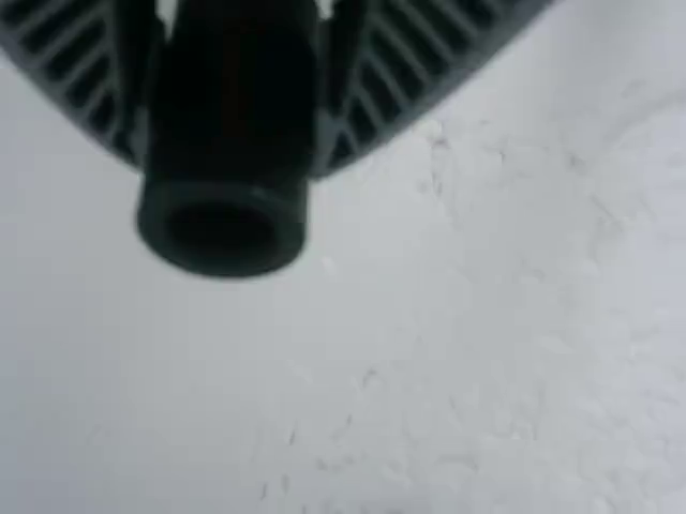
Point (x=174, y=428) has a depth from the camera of 0.282 m.
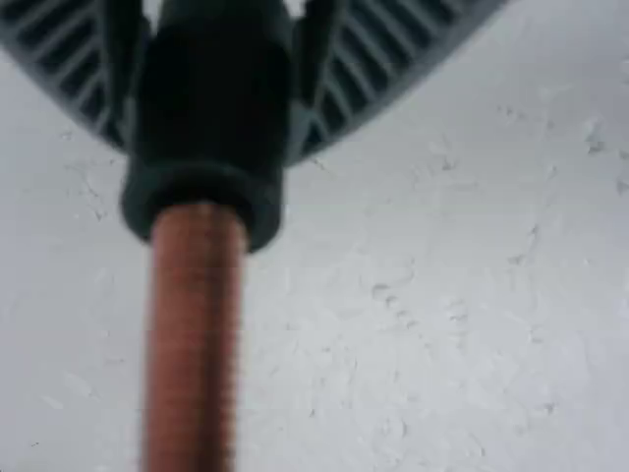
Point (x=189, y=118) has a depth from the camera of 0.057 m.
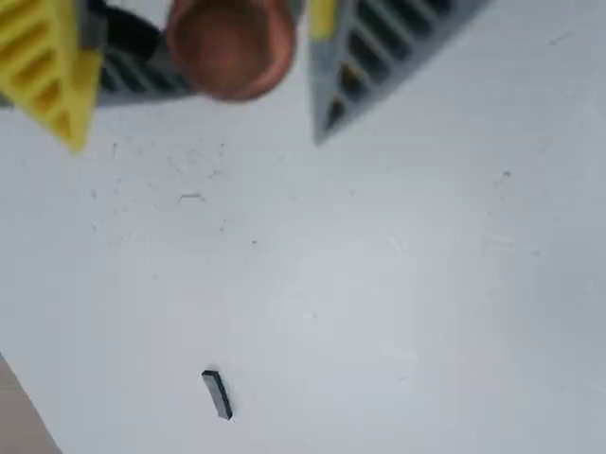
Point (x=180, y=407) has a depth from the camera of 0.227 m.
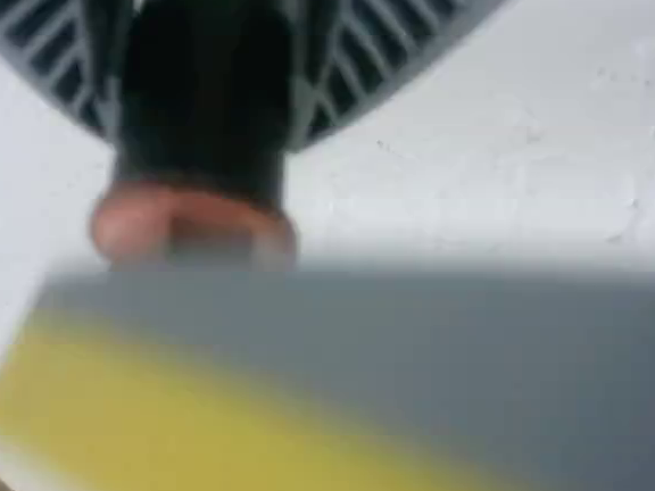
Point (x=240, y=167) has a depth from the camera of 0.060 m.
